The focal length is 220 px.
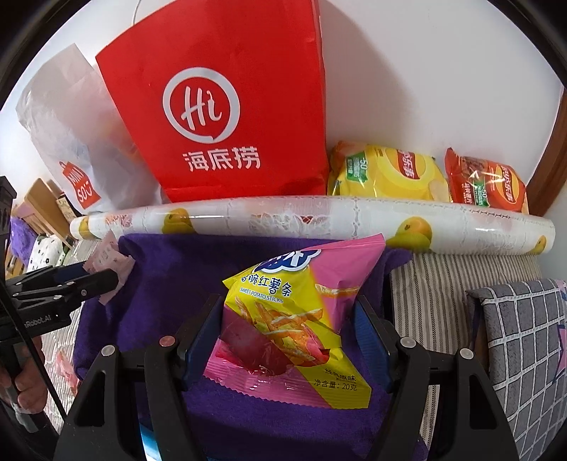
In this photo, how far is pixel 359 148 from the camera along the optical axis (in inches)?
10.20

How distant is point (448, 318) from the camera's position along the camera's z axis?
173 mm

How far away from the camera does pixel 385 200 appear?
193 mm

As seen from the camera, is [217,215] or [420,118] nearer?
[217,215]

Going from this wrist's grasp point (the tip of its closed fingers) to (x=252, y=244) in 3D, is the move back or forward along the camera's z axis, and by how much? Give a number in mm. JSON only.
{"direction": "forward", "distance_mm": 87}

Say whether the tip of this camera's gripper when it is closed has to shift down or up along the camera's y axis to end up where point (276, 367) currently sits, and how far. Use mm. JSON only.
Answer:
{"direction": "down", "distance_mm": 26}

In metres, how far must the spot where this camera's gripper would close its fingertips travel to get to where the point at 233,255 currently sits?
0.11

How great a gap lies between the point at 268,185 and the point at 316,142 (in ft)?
0.24

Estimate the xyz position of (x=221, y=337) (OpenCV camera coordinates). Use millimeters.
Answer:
(-35, 50, 103)

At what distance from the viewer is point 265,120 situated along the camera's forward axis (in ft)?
0.56

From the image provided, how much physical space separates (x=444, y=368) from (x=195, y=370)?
3.74 inches

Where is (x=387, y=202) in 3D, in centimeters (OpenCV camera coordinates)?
(9.5, -3.8, 19.1)

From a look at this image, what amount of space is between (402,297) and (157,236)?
0.29 metres

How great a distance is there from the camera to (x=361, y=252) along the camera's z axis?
105 mm

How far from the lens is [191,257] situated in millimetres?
235

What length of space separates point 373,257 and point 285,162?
5.63 inches

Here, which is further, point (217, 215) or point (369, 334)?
point (217, 215)

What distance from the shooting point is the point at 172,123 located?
0.585ft

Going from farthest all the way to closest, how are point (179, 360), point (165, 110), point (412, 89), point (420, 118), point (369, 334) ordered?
point (420, 118) → point (412, 89) → point (165, 110) → point (369, 334) → point (179, 360)

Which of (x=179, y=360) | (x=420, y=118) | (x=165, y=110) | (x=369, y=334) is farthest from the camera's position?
(x=420, y=118)

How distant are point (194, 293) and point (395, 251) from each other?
0.687 ft

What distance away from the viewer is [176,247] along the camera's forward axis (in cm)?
23.4

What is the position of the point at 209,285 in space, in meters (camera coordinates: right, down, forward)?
(-0.085, 0.048, 0.223)

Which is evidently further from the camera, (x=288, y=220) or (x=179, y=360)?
(x=288, y=220)

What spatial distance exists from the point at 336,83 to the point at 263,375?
0.31 metres

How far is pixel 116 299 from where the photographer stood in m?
0.20

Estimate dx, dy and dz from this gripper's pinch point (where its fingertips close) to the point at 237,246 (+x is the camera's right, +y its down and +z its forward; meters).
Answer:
(-0.053, -0.031, 0.092)
